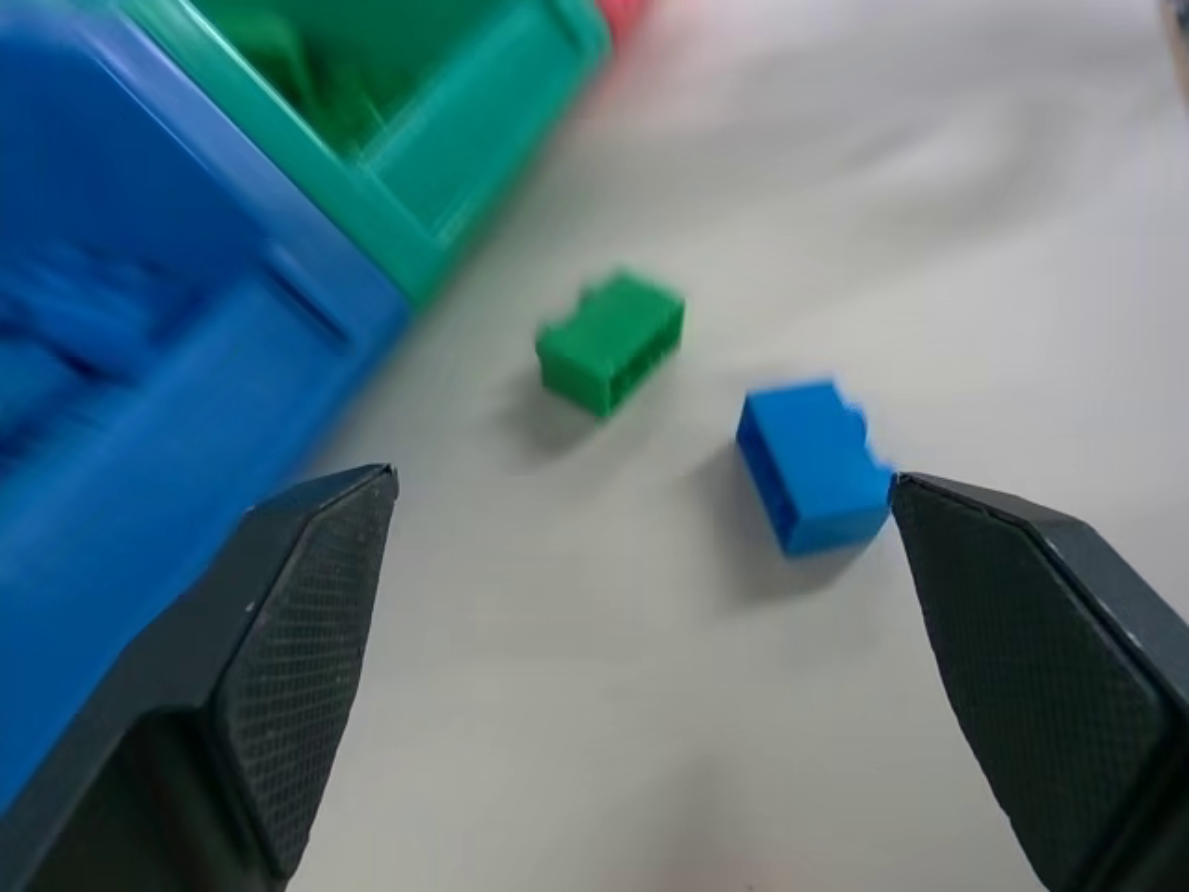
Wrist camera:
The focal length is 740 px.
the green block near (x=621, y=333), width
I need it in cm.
Somewhere near 2.3 centimetres.
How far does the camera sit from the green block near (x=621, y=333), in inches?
Depth: 6.7 inches.
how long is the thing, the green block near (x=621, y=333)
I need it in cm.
Roughly 3.6 centimetres at its longest.
